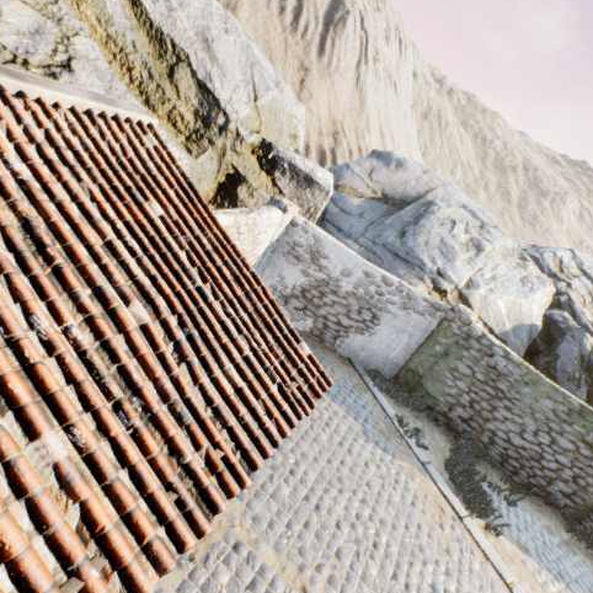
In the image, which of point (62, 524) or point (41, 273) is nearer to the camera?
point (62, 524)

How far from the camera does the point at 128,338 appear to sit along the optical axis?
3.09 meters

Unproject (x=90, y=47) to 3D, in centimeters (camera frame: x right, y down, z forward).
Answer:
(-454, -542, 897)

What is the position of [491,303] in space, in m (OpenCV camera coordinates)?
(6.33, 0.28, 13.02)

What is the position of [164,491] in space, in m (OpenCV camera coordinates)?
(-0.91, 1.35, 2.59)

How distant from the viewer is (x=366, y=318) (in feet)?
39.4

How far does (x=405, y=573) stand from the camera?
6.83 m

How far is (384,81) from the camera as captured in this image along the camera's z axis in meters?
41.5

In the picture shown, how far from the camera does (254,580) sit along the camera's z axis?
5.45 metres

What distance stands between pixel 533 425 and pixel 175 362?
11.2 m

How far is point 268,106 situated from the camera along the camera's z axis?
13.0 metres

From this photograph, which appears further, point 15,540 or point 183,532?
point 183,532

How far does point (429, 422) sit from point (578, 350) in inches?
230

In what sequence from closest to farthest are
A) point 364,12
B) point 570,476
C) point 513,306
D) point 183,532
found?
1. point 183,532
2. point 570,476
3. point 513,306
4. point 364,12

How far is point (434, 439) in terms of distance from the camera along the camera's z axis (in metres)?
11.1

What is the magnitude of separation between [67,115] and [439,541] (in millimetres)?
9558

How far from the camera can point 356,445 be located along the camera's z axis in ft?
30.0

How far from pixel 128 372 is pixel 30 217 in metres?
1.44

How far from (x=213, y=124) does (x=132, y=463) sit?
407 inches

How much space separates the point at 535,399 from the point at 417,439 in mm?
3518

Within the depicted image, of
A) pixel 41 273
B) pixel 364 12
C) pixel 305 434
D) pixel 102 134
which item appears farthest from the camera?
pixel 364 12

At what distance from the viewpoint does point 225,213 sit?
8.90 m
